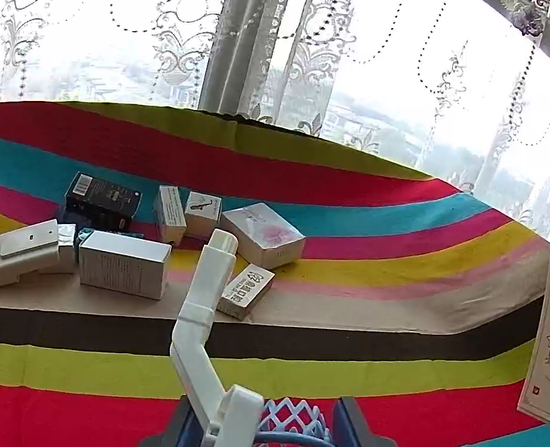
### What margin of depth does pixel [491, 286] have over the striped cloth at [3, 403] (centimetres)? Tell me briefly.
Roughly 25.3 centimetres farther from the camera.

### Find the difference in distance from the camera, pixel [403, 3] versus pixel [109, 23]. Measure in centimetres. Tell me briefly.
Something like 7.3 centimetres.

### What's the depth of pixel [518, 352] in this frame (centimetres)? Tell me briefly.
Approximately 36.9 centimetres.

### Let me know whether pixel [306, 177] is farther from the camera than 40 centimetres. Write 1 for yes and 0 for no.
1

